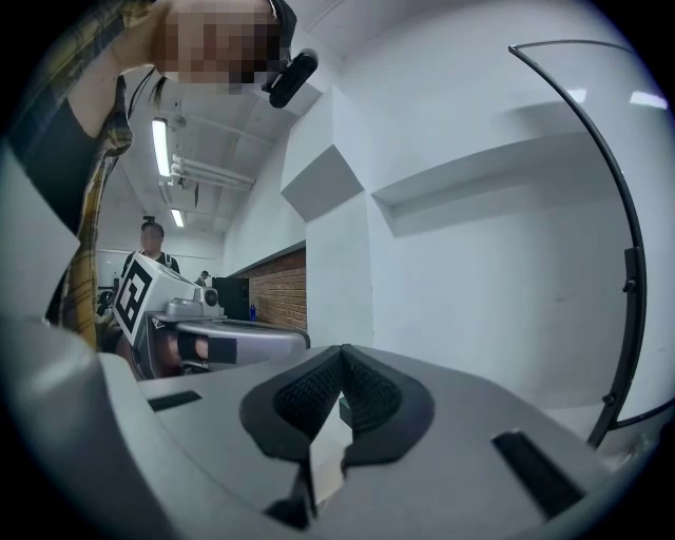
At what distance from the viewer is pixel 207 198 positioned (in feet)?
8.79

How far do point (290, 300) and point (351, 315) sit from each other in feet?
2.91

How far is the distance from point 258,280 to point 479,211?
2151 millimetres

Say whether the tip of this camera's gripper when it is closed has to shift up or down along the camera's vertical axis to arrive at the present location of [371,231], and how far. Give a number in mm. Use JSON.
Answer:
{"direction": "up", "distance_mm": 176}

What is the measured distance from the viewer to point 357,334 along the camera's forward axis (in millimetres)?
531

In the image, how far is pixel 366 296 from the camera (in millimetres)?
521

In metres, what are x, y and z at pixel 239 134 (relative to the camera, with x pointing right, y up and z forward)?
(-1.263, 1.685, 1.485)

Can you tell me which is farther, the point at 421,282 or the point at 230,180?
the point at 230,180

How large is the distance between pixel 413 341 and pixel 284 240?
1018mm

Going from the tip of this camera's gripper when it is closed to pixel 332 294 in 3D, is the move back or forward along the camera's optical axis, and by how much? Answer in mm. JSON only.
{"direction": "forward", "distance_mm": 517}

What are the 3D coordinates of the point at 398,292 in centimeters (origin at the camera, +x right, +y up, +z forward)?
(24.0, -10.6, 62.3)

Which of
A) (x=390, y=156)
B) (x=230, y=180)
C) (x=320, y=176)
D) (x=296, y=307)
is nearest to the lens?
(x=390, y=156)

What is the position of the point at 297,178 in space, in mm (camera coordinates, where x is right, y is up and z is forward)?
(-177, 377, 623)

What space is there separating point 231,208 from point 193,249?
5.757ft

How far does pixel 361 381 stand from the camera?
80 millimetres

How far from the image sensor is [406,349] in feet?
1.89

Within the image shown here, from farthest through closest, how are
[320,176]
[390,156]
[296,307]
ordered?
1. [296,307]
2. [320,176]
3. [390,156]

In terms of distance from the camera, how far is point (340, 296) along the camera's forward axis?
1.957 feet

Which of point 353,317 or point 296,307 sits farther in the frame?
point 296,307

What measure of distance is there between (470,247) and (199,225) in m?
5.40

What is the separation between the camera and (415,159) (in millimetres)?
437

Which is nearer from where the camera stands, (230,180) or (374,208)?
(374,208)

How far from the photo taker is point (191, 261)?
11.183 ft

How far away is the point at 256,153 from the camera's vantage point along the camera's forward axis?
6.169ft

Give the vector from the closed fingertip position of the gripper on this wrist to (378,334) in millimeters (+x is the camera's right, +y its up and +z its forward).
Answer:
(137, -176, 396)

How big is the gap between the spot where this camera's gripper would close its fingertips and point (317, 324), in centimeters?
60.5

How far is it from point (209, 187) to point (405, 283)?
11.922 feet
